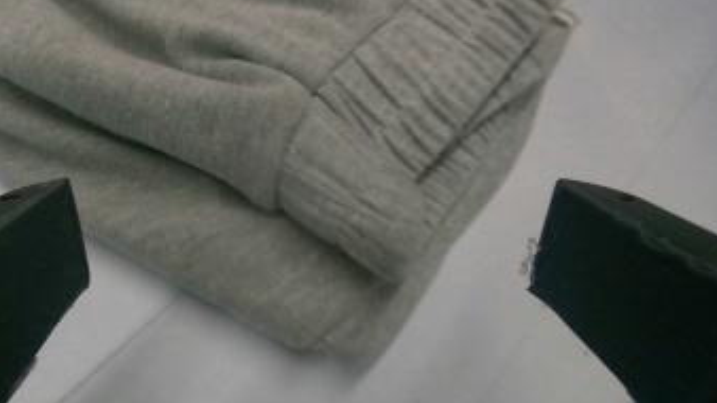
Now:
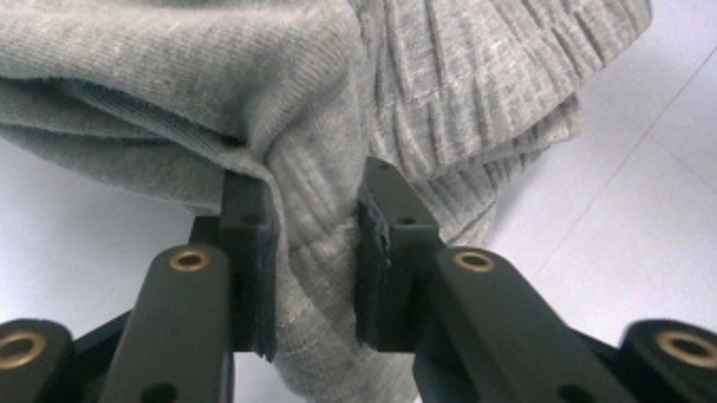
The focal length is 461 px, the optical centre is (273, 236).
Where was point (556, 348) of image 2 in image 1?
on the gripper
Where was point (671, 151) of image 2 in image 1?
out of view
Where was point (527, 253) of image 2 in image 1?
hidden
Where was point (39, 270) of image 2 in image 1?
out of view
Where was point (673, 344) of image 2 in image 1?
on the gripper
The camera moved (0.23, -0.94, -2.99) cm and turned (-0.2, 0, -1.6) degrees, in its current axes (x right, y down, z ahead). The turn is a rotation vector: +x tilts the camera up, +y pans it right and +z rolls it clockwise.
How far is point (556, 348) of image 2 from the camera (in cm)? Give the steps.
In image 1: it moves with the camera, so can't triangulate
Depth by eye ≈ 5.8 cm
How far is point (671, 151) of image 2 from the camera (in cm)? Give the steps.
In image 1: out of view, so can't triangulate
Depth by eye ≈ 23.7 cm
